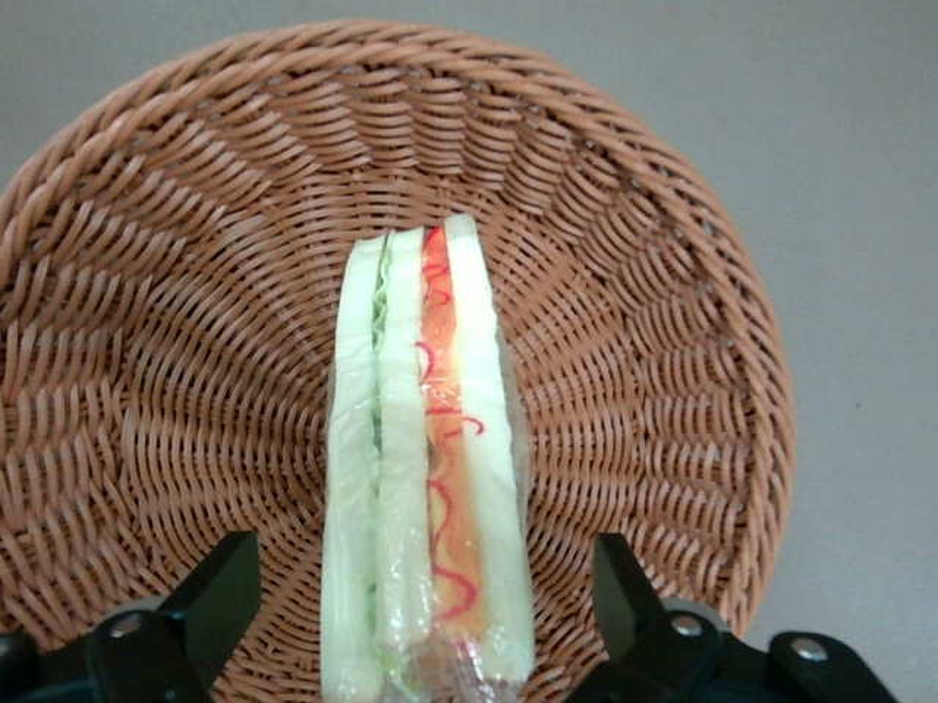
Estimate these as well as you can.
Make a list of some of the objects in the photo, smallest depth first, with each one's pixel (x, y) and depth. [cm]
1. wrapped sandwich: [427, 580]; 12.8 cm
2. brown wicker basket: [172, 259]; 22.1 cm

